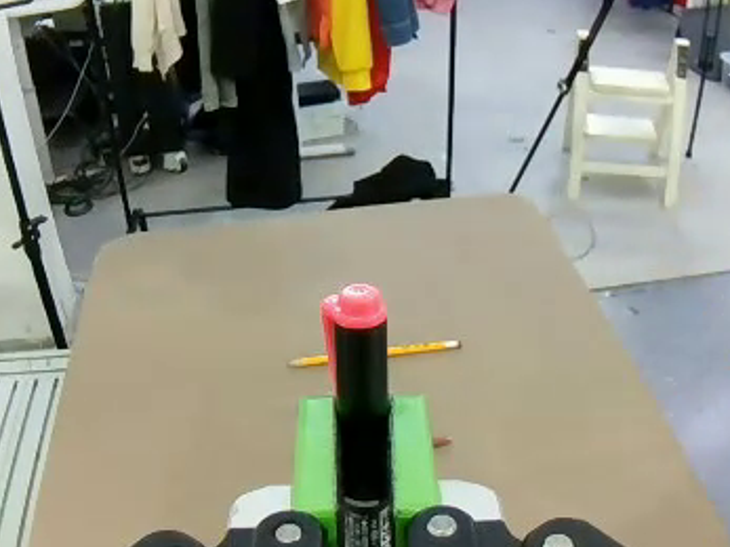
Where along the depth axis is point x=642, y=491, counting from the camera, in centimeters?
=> 63.2 centimeters or so.
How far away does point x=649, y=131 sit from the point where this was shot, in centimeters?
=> 285.2 centimeters or so.
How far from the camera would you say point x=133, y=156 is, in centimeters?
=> 311.8 centimeters, roughly.
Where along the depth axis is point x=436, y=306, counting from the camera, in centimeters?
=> About 86.8 centimeters.
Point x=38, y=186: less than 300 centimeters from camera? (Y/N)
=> Y
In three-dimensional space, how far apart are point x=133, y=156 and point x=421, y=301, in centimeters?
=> I get 253.2 centimeters.
